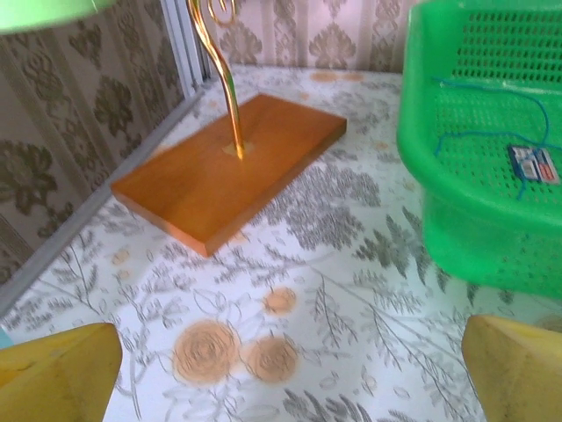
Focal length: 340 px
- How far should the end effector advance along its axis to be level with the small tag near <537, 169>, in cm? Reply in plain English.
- The forward distance from the fingertips along the gripper's axis to the small tag near <537, 169> is 22.2 cm.
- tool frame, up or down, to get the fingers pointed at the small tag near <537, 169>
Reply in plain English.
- In the gripper's frame, pointing straight at the small tag near <537, 169> requires the gripper to move down.
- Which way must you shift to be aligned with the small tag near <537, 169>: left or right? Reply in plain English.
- To grasp the small tag near <537, 169>, the jaws have to slide right.
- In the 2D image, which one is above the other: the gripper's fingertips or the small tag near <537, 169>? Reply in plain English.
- In the 2D image, the small tag near <537, 169> is above the gripper's fingertips.
